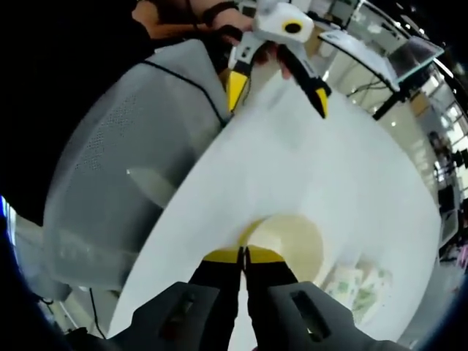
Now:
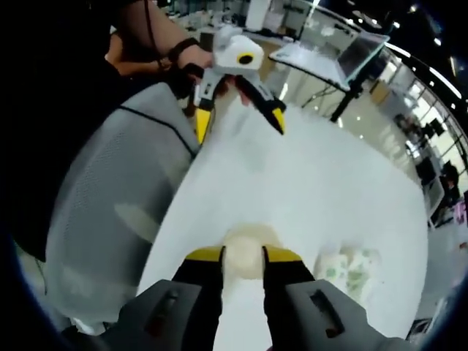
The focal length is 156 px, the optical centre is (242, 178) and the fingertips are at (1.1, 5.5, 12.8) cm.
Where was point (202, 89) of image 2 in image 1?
[239, 51]
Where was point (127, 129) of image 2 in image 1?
[151, 84]
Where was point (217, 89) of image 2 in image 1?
[256, 55]
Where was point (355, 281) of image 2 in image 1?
[362, 301]
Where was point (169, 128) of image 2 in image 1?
[198, 89]
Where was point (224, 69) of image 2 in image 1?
[267, 35]
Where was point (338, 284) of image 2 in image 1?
[346, 300]
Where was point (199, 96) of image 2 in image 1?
[235, 58]
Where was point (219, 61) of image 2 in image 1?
[261, 26]
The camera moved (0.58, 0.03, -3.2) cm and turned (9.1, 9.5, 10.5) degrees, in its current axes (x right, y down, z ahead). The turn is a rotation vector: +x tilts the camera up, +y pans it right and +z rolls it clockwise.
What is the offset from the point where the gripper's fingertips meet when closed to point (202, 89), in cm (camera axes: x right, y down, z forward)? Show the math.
Match in image 1: (239, 51)
Lens distortion: too large to triangulate
Estimated depth ≈ 20.5 cm
Right of the camera ≈ -6.1 cm
Down from the camera ≈ -13.6 cm
Offset = (right, down, depth) - fingertips = (-6.1, -13.6, 20.5) - (1.1, 5.5, 12.8) = (-7.2, -19.1, 7.7) cm
Between the fingers? no
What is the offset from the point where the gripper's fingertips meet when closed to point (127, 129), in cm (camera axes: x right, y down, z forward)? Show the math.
Match in image 1: (151, 84)
Lens distortion: too large to triangulate
Estimated depth ≈ 18.0 cm
Right of the camera ≈ -17.4 cm
Down from the camera ≈ -7.5 cm
Offset = (right, down, depth) - fingertips = (-17.4, -7.5, 18.0) - (1.1, 5.5, 12.8) = (-18.5, -13.0, 5.2) cm
Between the fingers? no
